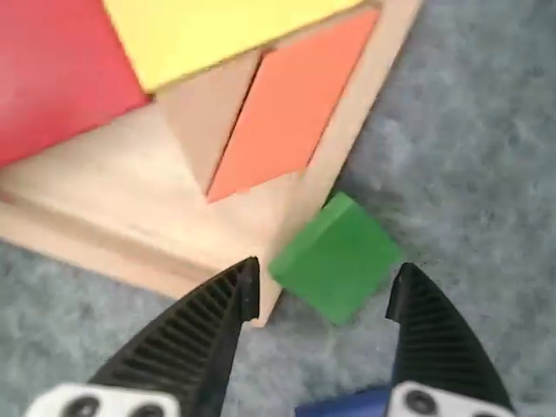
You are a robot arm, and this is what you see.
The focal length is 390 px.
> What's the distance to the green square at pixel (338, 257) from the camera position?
5.2 in
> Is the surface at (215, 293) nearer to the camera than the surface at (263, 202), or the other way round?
the surface at (215, 293)
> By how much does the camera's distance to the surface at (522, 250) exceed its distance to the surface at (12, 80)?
1.0 in
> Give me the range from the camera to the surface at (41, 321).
6.1 in
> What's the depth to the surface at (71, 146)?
5.4 in
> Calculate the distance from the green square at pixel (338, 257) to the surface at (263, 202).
1.3 in
